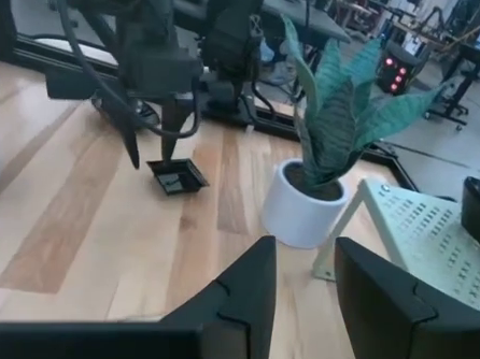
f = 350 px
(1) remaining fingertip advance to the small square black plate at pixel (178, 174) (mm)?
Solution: 341
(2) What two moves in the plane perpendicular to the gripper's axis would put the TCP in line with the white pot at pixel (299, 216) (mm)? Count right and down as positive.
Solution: 20, 114
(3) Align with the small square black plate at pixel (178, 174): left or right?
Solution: left
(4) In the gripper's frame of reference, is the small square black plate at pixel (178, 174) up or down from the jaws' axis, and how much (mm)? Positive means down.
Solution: 82
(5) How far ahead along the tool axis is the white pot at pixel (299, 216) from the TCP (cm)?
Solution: 28.0
